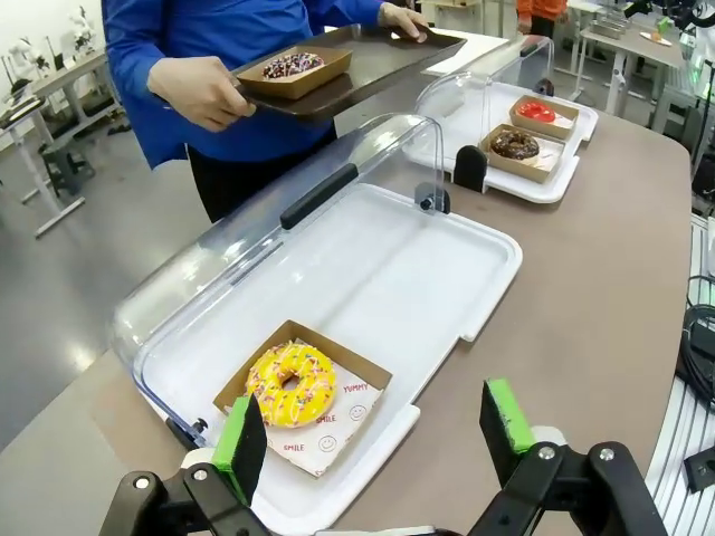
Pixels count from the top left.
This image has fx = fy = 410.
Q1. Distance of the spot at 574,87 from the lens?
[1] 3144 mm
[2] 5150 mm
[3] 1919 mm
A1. 1

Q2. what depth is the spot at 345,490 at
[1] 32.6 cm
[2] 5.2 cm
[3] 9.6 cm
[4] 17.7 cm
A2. 1

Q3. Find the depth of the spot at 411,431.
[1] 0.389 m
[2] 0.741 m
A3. 1

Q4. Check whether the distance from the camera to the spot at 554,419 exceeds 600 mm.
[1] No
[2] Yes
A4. 1

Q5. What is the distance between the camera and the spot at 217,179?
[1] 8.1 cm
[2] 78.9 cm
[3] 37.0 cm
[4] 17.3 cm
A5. 2

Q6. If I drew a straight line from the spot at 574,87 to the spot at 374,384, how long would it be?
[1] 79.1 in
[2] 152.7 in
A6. 2

